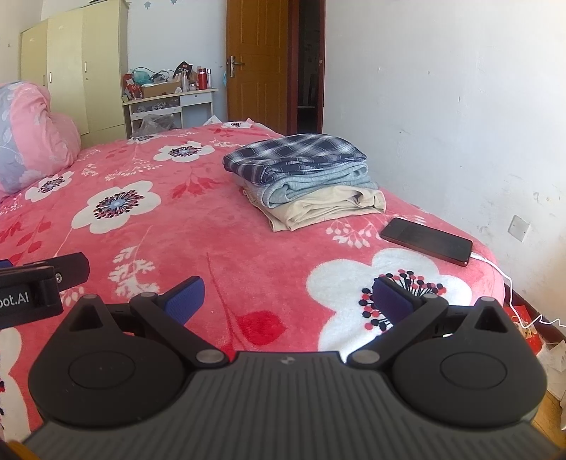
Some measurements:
foreground pick, the point at (498, 285) vs the point at (466, 223) - The point at (498, 285).
the point at (390, 23) distance from lens - 112 cm.
the point at (478, 158) camera depth - 93 cm.
sensor-to-point at (373, 127) distance - 155 cm.
sensor-to-point at (76, 240) distance - 42 cm.
depth at the point at (130, 119) - 192 cm.
straight-line distance the point at (466, 223) to the point at (498, 285) - 91 cm.
